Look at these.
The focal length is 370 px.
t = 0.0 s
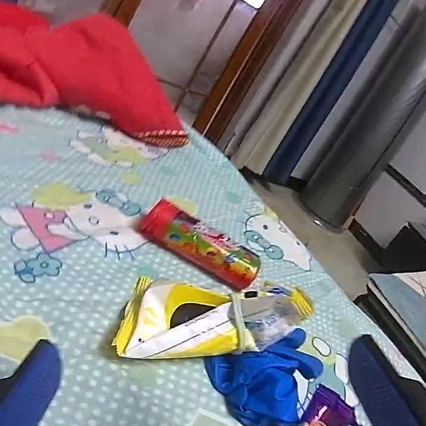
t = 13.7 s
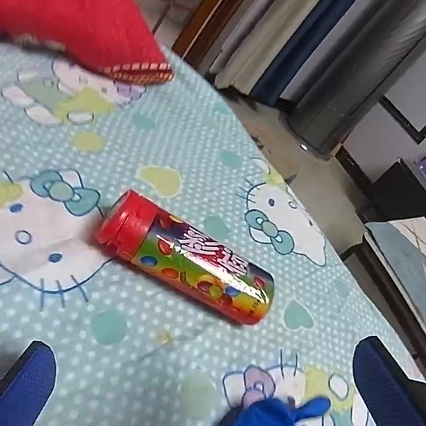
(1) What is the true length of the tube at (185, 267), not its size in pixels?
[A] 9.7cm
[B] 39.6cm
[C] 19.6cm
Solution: [A] 9.7cm
